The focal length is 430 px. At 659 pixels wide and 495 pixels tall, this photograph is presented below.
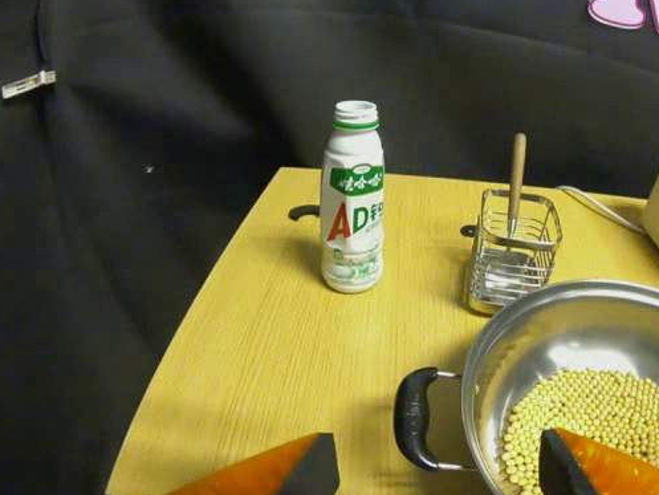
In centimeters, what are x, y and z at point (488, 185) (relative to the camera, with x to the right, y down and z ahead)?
(24.6, -11.3, 63.6)

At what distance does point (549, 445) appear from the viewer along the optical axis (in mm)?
114

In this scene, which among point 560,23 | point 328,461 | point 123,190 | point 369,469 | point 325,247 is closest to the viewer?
point 328,461

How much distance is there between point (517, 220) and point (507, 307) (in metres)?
0.155

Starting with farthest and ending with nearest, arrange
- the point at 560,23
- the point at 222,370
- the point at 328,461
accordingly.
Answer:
the point at 560,23
the point at 222,370
the point at 328,461

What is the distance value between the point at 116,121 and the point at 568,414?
745 mm

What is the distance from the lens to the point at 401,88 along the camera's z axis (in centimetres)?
64.1

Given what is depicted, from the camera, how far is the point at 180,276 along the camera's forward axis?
774 millimetres

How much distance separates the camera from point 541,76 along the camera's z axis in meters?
0.603

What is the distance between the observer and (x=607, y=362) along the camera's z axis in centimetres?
29.5

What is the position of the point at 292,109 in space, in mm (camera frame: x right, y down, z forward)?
(-69, -245, 654)

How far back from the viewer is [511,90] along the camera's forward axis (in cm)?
62.8

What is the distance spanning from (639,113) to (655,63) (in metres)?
0.122

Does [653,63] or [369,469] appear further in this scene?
[653,63]

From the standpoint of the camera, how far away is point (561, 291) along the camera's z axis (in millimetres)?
306

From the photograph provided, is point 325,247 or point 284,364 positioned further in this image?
point 325,247

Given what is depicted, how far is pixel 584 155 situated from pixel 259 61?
61.0cm

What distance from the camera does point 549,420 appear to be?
0.263 m

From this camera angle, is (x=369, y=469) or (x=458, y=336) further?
(x=458, y=336)

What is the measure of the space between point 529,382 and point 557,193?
17.71 inches

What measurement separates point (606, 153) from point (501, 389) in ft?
2.133

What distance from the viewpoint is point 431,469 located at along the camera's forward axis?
0.651 feet

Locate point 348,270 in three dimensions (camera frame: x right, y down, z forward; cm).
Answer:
(1.7, 2.3, 39.6)
